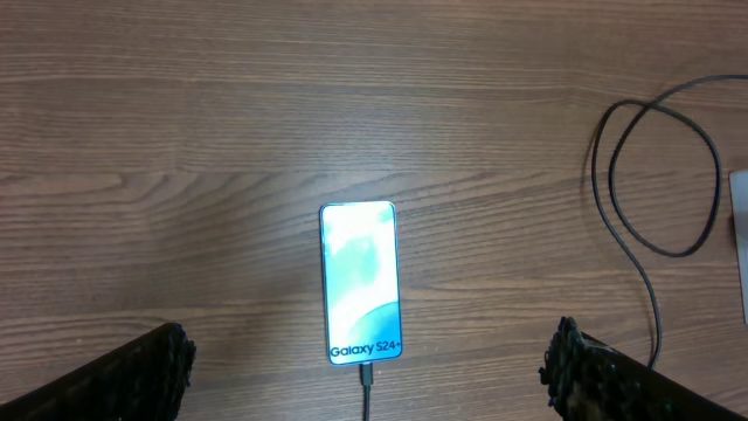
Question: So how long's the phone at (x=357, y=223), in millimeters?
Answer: 158 mm.

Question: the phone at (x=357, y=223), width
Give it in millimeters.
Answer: 74 mm.

